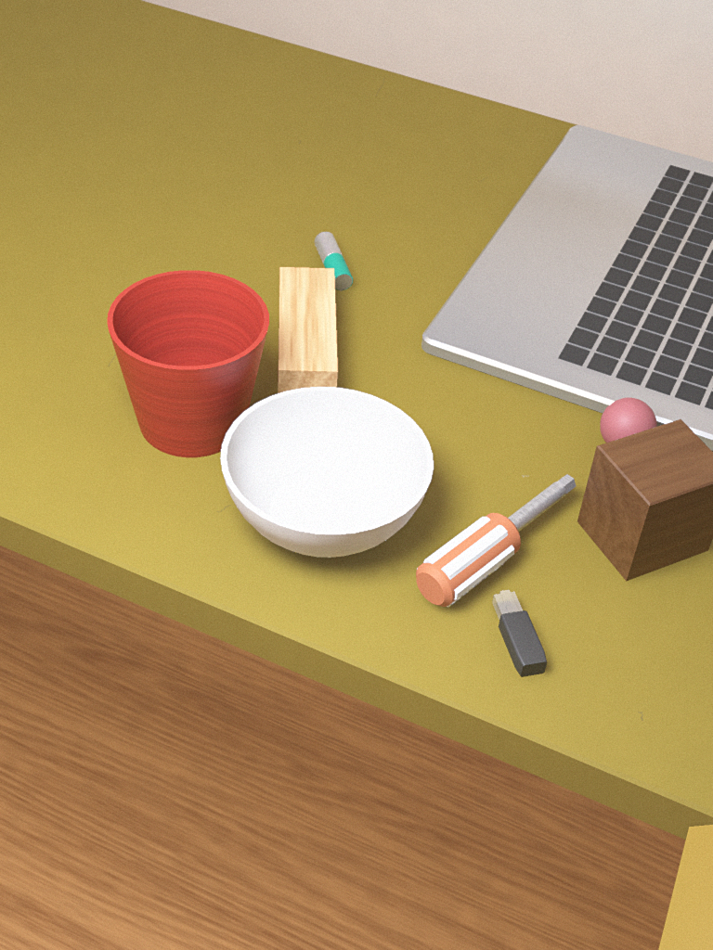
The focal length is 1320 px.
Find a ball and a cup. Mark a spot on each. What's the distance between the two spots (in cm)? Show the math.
Ball: pixel (626, 418), depth ≈ 77.2 cm
Cup: pixel (188, 337), depth ≈ 79.0 cm
Gap in the image plane ≈ 26.2 cm
Depth gap = 79.0 − 77.2 = 1.8 cm
Total distance = √(gap in the image plane² + depth gap²) = √(26.2² + 1.8²) = 26.3 cm
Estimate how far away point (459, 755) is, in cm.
151.9
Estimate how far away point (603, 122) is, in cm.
118.2
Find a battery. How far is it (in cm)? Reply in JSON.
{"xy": [333, 260], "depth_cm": 89.3}
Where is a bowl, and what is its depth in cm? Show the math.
Location: (326, 469)
Edges: (223, 472), (432, 472)
Apparent size = 432 − 223 = 209 px
True size ≈ 11.1 cm
Depth = focal length × true size / apparent size = 1320 × 11.1 / 209 = 70.1 cm
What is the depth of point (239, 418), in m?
0.73
